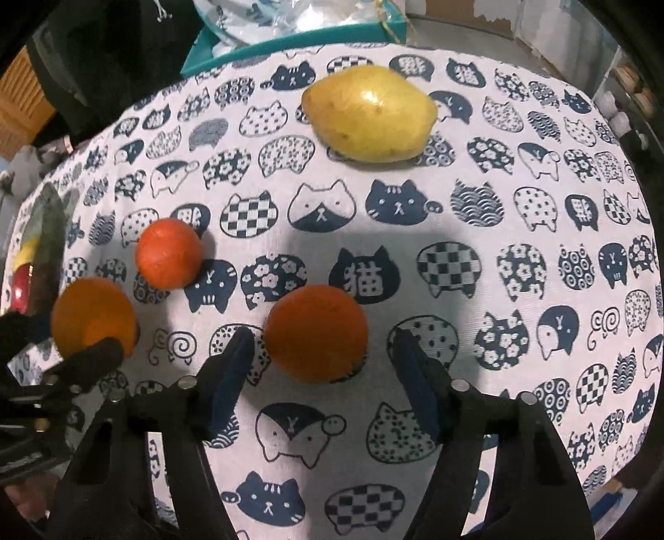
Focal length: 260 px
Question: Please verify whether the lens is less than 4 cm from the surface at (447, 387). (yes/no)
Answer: No.

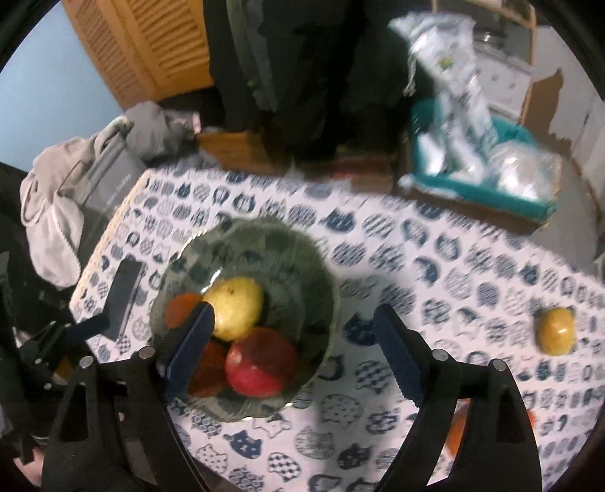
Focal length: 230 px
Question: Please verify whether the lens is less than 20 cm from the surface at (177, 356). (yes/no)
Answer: Yes.

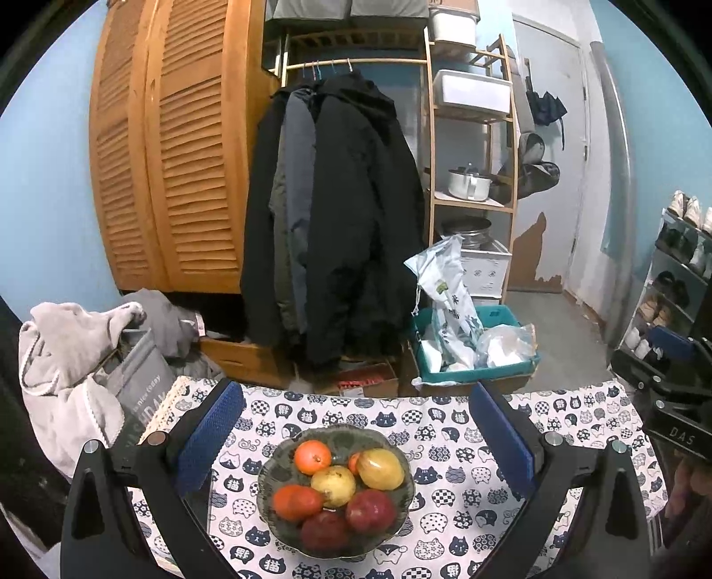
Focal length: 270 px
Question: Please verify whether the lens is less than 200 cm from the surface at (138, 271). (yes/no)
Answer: Yes.

